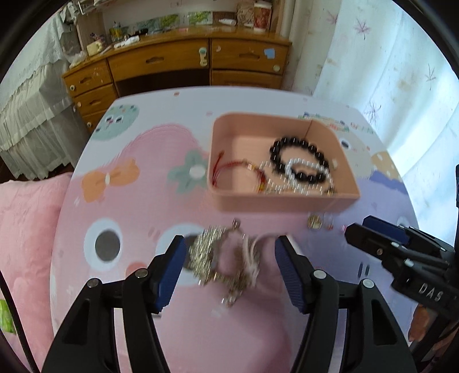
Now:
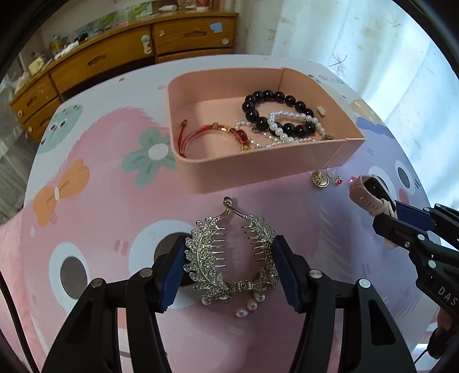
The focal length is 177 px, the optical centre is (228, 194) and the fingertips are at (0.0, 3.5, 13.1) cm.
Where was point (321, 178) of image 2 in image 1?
[317, 221]
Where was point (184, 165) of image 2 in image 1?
[212, 191]
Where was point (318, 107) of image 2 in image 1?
[333, 160]
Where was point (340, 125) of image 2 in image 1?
[344, 181]
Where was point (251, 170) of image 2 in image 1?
[260, 205]
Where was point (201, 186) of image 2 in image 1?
[221, 207]
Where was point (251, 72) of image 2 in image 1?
[284, 121]
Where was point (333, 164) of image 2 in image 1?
[332, 210]
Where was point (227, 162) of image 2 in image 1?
[244, 198]
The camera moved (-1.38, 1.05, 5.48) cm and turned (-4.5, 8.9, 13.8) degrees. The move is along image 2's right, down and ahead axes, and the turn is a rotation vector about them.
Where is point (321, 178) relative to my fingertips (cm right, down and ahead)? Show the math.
In image 1: (317, 221)
Lens distortion: noticeable, but triangulation still works here
With the camera's turn undone = (317, 221) rotated by (4.5, -8.9, -13.8) degrees = (287, 188)
Shift in x = 287 - 321 = -34 px
Pixels from centre = 287 - 228 = 59 px
Depth = (focal length * move right - pixels from centre * move ahead) / shift = (177 * (-1.38) - 59 * 5.48) / (-34) = (-244.26 - 323.32) / (-34) = -567.58 / (-34) = 16.7 cm
Right of the camera: about 9.8 cm
Down from the camera: about -1.7 cm
Offset = (right, down, depth) - fingertips = (9.8, -1.7, 16.7) - (0.0, 3.5, 13.1) = (9.8, -5.2, 3.6) cm
Between the fingers? no
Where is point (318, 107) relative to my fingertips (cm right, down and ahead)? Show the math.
In image 1: (333, 160)
Lens distortion: too large to triangulate
Depth: about 17.8 cm
Right of the camera: about 11.1 cm
Down from the camera: about -10.8 cm
Offset = (right, down, depth) - fingertips = (11.1, -10.8, 17.8) - (0.0, 3.5, 13.1) = (11.1, -14.3, 4.7) cm
Between the fingers? no
